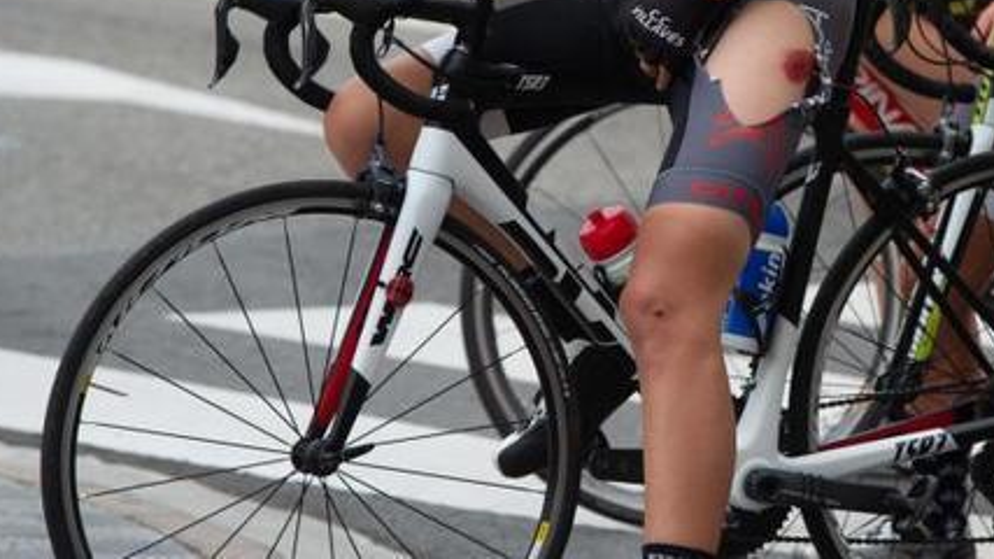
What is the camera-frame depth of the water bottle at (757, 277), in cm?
1026.6
